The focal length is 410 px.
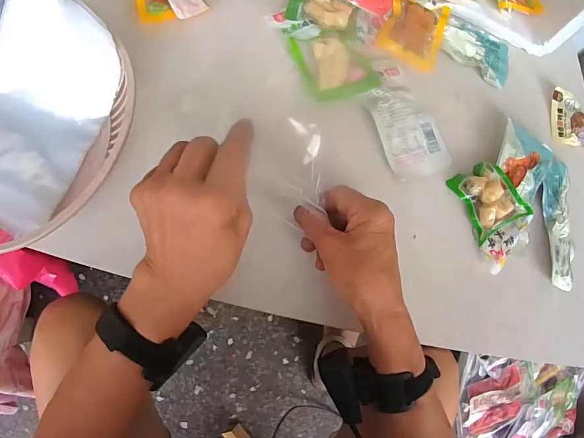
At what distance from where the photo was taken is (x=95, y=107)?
13.49 inches

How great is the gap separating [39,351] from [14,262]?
8.9 centimetres

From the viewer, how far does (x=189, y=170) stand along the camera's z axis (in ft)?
0.779

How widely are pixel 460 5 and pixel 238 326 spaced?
0.693 metres

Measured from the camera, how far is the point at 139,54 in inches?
15.21

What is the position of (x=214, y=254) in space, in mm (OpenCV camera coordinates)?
(-48, 22, 247)

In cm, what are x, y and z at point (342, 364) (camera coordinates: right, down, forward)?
(4.6, 12.5, 33.4)

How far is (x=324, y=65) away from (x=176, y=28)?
0.168 m

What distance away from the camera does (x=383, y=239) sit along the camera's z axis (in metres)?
0.309

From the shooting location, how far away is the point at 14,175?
30.4 centimetres

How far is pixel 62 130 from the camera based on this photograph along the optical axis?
332 millimetres

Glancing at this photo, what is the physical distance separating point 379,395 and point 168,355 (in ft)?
0.582

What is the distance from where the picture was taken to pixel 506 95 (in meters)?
0.476

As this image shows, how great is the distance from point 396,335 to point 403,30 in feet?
1.159

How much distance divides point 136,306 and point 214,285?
58 millimetres

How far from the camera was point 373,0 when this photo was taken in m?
0.435

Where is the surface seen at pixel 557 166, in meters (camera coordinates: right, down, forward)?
(0.361, -0.072, 0.457)

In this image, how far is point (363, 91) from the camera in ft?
1.373
